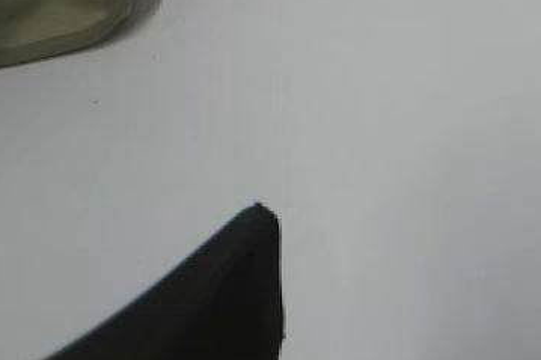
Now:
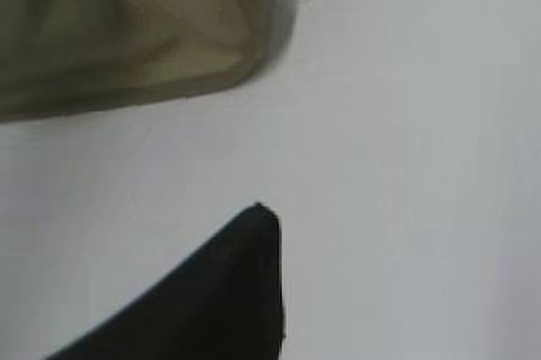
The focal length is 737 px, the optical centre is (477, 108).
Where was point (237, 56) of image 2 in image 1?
[100, 15]
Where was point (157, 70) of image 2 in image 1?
[15, 31]
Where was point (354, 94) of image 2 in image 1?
[225, 48]
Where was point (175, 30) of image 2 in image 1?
out of view
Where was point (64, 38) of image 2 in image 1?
out of view
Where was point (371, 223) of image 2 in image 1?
[242, 159]
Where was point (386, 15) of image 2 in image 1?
out of view
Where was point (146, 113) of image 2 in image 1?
[1, 76]
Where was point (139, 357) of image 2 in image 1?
on the gripper
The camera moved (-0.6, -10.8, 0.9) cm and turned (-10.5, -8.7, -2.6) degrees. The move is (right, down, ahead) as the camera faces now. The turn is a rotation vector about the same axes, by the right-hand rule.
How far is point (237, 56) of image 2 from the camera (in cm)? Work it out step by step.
In image 1: (100, 15)
Lens distortion: small
Corrected for the turn = (100, 15) rotated by (10.5, 8.7, 2.6) degrees = (227, -131)
Shift in y = -131 - 56 = -187 px
Pixels from centre = -131 - 108 = -239 px
Depth = (focal length * move down - pixels from centre * move ahead) / shift = (737 * (-10.8) - (-239) * 0.9) / (-187) = (-7959.6 - (-215.1)) / (-187) = -7744.5 / (-187) = 41.4 cm
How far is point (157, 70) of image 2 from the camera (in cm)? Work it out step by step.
In image 1: (15, 31)
Lens distortion: small
Corrected for the turn = (15, 31) rotated by (10.5, 8.7, 2.6) degrees = (151, -116)
Shift in y = -116 - 70 = -186 px
Pixels from centre = -116 - 108 = -224 px
Depth = (focal length * move down - pixels from centre * move ahead) / shift = (737 * (-10.8) - (-224) * 0.9) / (-186) = (-7959.6 - (-201.6)) / (-186) = -7758 / (-186) = 41.7 cm
